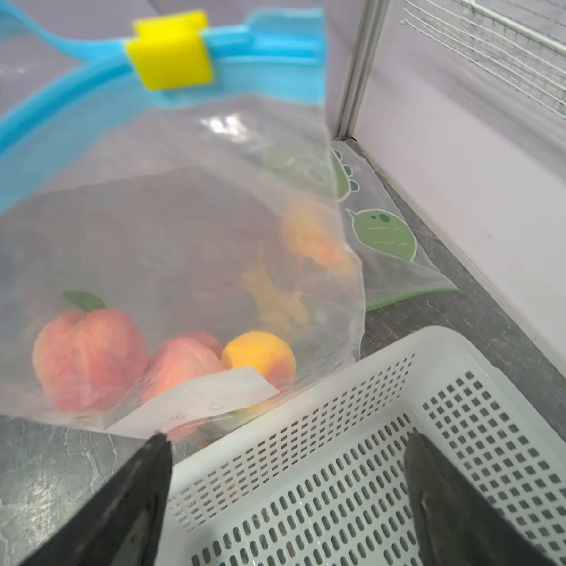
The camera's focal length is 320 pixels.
Input: how far left-right is the white perforated basket seen at (320, 391) relative to the hand
Give it in cm. Roughly is fine. Positive means right.
Output: +3
Input: How far ahead of the fingertips, in the direction they point, is the white perforated basket seen at (320, 391) in cm? Roughly is fine.
Output: 14
